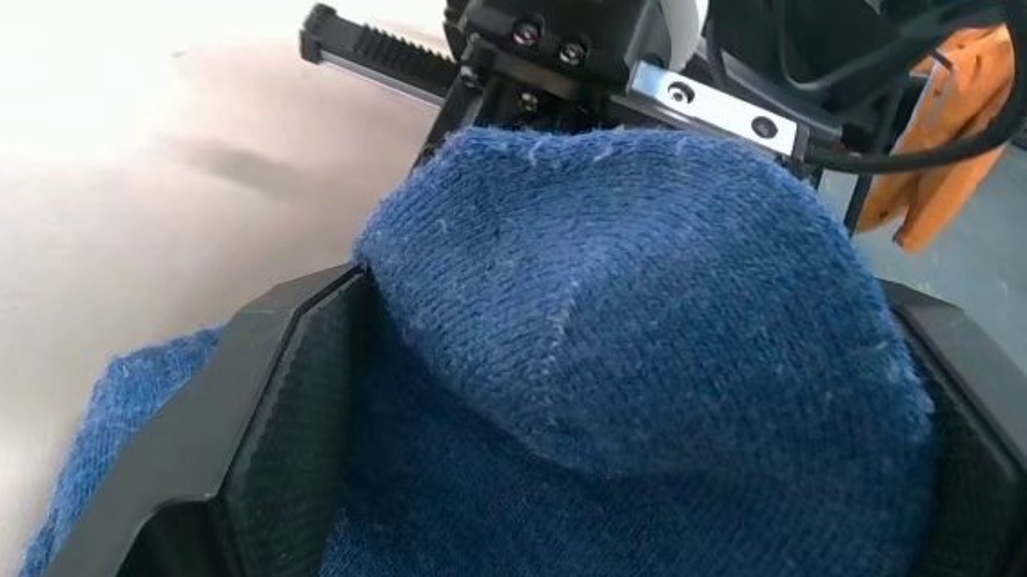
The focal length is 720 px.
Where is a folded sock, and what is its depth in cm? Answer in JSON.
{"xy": [623, 343], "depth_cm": 7.4}
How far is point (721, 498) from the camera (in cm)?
7.5
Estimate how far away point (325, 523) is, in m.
0.08
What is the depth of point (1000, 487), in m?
0.06
